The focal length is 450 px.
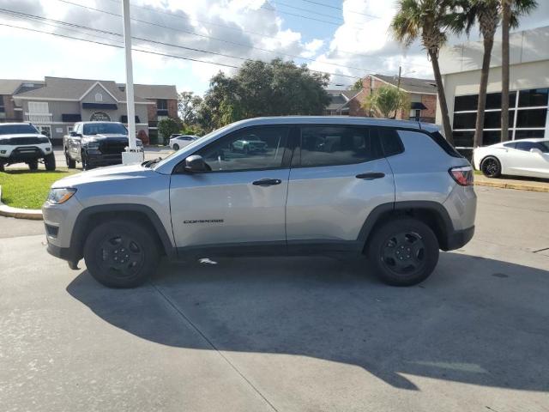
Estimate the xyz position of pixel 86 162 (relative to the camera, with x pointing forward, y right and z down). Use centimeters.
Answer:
(1529, -636, -146)

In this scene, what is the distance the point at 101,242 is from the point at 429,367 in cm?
334

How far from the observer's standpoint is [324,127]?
484 centimetres

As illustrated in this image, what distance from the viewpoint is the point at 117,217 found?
4.74 metres

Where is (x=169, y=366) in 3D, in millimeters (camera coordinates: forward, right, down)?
(3283, -762, 1160)

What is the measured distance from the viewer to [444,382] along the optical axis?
10.0ft

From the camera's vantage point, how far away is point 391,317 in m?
4.12

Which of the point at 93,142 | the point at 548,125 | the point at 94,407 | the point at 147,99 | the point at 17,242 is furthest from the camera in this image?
the point at 147,99

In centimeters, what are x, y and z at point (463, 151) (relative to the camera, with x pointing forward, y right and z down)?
(2155, 900, -259)

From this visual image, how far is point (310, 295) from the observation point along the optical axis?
15.2 feet

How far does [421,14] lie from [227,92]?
31.7m

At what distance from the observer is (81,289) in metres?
4.85

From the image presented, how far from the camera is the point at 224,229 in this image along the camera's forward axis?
4.67m

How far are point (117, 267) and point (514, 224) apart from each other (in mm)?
6992

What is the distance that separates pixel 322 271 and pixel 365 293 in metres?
0.82

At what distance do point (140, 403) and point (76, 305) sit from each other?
6.40 feet

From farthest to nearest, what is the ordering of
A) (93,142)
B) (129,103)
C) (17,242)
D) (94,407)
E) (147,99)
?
(147,99) > (93,142) > (129,103) > (17,242) > (94,407)

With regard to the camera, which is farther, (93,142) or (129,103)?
(93,142)

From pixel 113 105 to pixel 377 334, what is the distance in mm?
57567

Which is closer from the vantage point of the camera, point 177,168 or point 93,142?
point 177,168

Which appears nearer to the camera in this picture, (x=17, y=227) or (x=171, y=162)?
(x=171, y=162)

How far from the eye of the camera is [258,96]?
153ft

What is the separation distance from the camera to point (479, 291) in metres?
4.80
